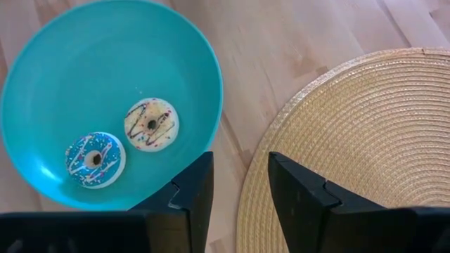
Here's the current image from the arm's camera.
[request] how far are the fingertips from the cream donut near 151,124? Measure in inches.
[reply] 4.7
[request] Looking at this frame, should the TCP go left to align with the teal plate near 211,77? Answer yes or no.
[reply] Yes.
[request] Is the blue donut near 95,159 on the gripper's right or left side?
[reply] left
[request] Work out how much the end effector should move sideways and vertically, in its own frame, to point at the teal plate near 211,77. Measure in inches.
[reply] 0.9 to the left, 0.9 up
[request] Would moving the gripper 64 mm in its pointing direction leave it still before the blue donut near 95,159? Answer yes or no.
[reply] Yes.
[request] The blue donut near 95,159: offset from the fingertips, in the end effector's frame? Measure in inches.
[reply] 4.9 to the left, 1.7 down, 3.3 forward
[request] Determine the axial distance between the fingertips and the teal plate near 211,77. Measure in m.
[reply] 0.115
